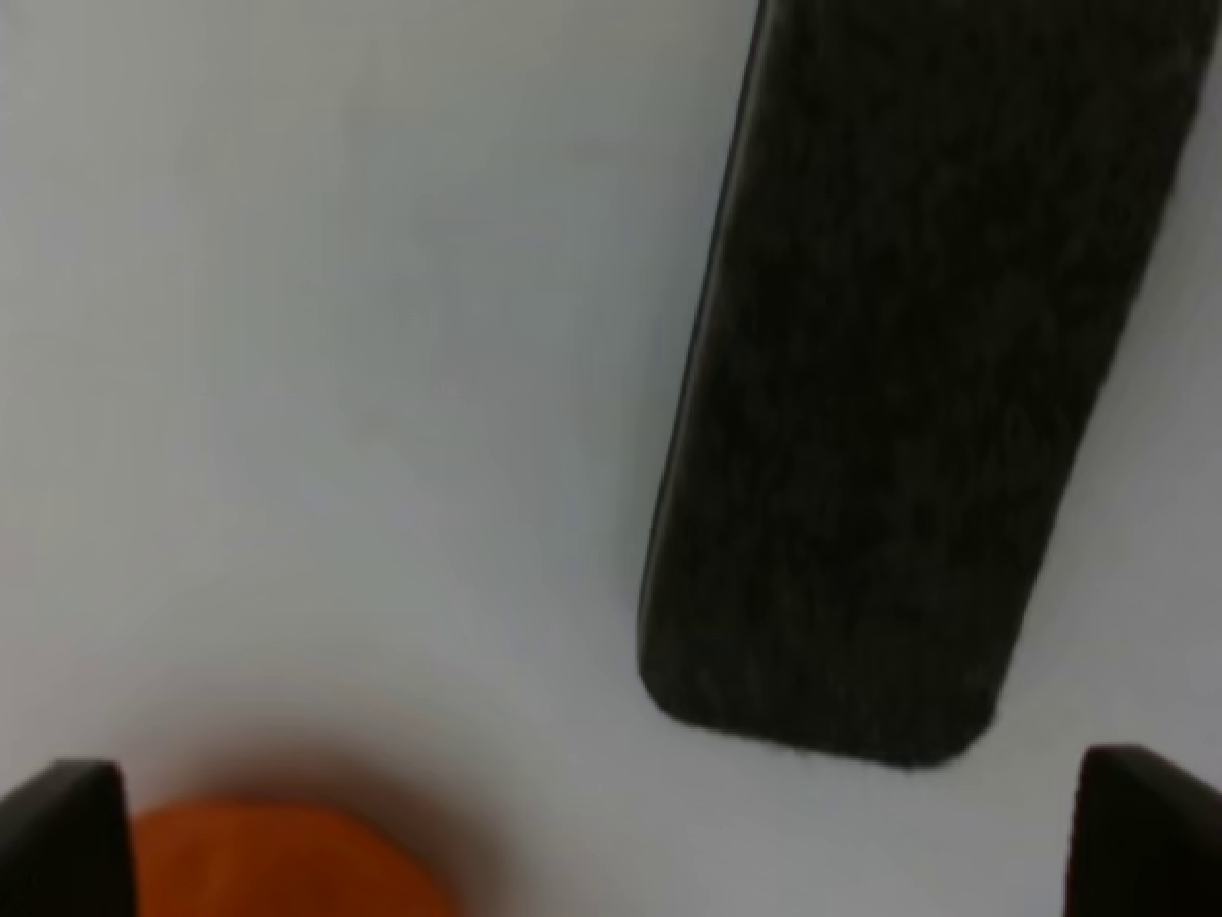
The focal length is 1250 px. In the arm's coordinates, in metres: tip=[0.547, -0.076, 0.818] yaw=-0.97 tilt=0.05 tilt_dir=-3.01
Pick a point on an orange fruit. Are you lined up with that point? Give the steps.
Orange fruit: at (285, 905)
Where the gripper would land: (580, 463)
Error right in the picture ≈ -0.041 m
Error up in the picture ≈ -0.052 m
Picture right, in the arm's axes = (cos(yaw), sin(yaw)) = (cos(-0.97), sin(-0.97)) = (0.565, -0.825)
Picture up, in the arm's axes = (-sin(yaw), cos(yaw)) = (0.825, 0.565)
Move = error right * picture right + error up * picture up = -0.041 * (0.565, -0.825) + (-0.052) * (0.825, 0.565) = (-0.066, 0.004) m
New position = tip + move = (0.547, -0.076) + (-0.066, 0.004) = (0.481, -0.072) m
Distance to move = sqrt((-0.066)^2 + 0.004^2) = 0.066 m
Lined up (within 0.02 m)? 0.066 >= 0.02, so no
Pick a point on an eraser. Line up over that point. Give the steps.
Eraser: at (915, 369)
Where the gripper would land: (580, 463)
Error right in the picture ≈ 0.044 m
Error up in the picture ≈ 0.023 m
Picture right, in the arm's axes = (cos(yaw), sin(yaw)) = (cos(-0.97), sin(-0.97)) = (0.565, -0.825)
Picture up, in the arm's axes = (-sin(yaw), cos(yaw)) = (0.825, 0.565)
Move = error right * picture right + error up * picture up = 0.044 * (0.565, -0.825) + 0.023 * (0.825, 0.565) = (0.044, -0.023) m
New position = tip + move = (0.547, -0.076) + (0.044, -0.023) = (0.591, -0.099) m
Distance to move = sqrt(0.044^2 + (-0.023)^2) = 0.050 m
Lined up before moving (within 0.02 m)? 0.050 >= 0.02, so no
